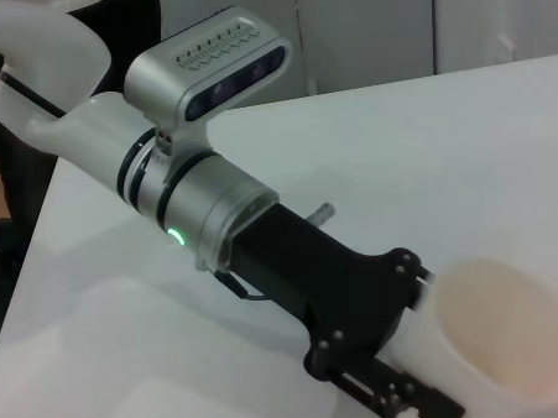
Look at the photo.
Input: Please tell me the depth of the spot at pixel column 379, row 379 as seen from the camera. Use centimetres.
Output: about 36.8 cm
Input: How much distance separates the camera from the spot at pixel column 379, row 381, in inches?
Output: about 14.5 in
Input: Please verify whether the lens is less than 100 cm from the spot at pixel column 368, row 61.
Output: no
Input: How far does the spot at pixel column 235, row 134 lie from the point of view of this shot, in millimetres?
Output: about 727 mm
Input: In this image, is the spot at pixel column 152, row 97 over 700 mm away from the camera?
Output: no
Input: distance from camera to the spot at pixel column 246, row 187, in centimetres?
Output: about 41.9 cm
